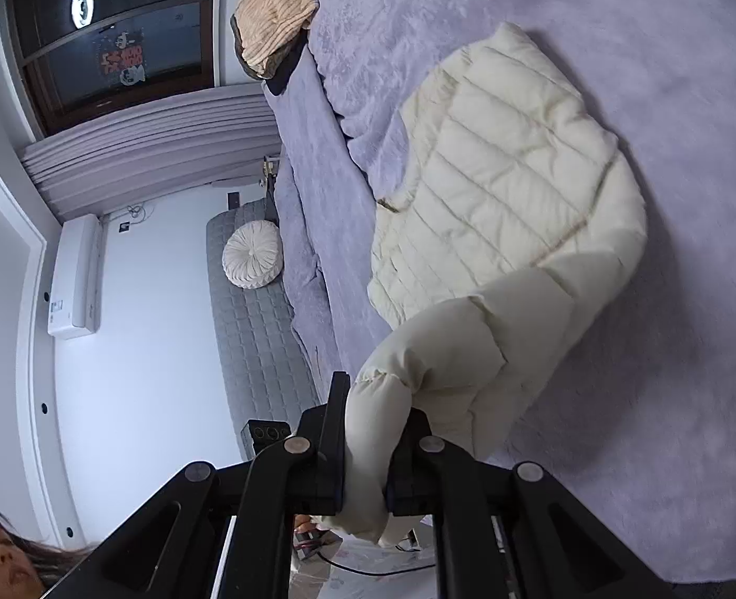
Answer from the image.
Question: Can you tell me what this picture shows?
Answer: Your black gripper is holding part of a cream quilted, padded garment that is lying on a soft lilac cover, with a room in the background.

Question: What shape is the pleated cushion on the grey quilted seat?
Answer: It is round.

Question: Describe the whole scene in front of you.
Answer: Your black gripper jaws are closed on a cream padded garment spread over a plush lilac surface. Beyond it are a grey quilted seat with a pale cushion, a white wall with an air conditioner, and long greyish-purple curtains beside a dark-framed window. The view is turned sideways, and part of a person's head shows at the lower left edge.

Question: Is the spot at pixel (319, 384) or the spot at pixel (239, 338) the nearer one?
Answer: spot at pixel (319, 384)

